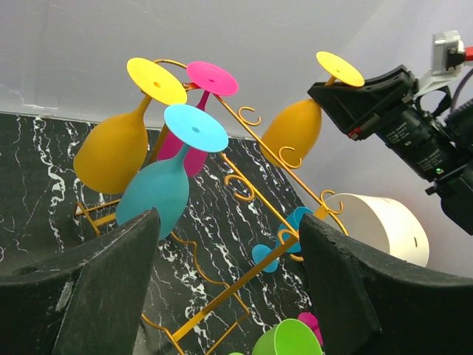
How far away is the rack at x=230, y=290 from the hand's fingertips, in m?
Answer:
The Euclidean distance from the gripper fingertips to the rack is 0.318 m.
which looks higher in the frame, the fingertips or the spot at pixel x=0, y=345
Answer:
In the frame, the fingertips appear higher than the spot at pixel x=0, y=345.
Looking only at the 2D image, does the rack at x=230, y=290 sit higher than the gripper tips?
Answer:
No.
